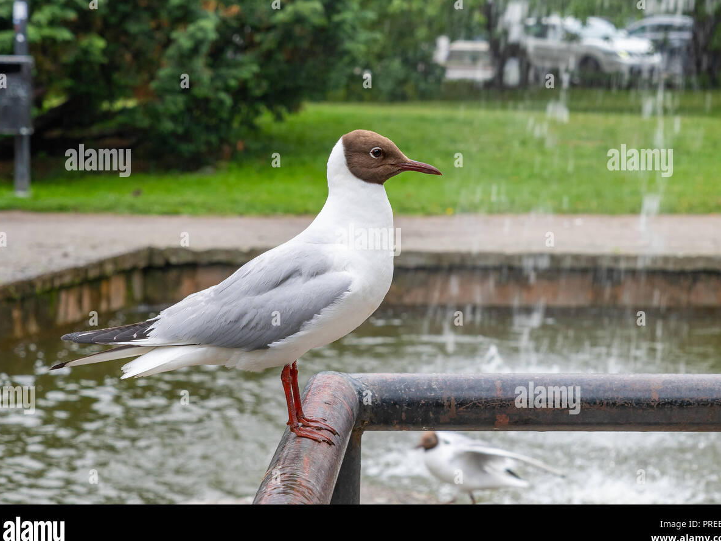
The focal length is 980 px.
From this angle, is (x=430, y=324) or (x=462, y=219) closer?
(x=430, y=324)

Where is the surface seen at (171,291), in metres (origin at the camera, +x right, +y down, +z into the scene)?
(-1.59, 0.18, 8.24)

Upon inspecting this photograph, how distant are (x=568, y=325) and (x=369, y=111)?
1174 centimetres

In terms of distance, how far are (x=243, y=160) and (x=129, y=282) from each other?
586cm

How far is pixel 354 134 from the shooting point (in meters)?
2.22

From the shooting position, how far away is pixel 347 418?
1.98 metres

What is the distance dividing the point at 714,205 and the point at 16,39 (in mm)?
8056

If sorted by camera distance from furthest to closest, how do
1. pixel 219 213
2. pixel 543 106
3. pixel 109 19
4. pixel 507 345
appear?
pixel 543 106 → pixel 109 19 → pixel 219 213 → pixel 507 345

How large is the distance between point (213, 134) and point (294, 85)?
127cm

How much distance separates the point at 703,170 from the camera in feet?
44.3

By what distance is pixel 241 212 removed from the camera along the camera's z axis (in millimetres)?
10486

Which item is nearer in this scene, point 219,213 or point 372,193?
point 372,193

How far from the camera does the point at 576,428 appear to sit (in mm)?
2036

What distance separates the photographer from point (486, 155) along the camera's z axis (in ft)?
47.1

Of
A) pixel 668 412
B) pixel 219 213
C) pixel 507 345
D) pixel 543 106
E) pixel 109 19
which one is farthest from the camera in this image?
pixel 543 106

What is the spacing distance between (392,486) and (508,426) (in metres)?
3.31

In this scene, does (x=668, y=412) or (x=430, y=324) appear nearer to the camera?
(x=668, y=412)

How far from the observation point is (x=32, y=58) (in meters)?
11.2

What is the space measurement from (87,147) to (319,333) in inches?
464

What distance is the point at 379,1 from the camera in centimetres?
2075

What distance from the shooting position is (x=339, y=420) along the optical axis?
6.33 ft

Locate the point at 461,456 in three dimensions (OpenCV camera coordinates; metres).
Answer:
(0.52, 0.95, 5.01)
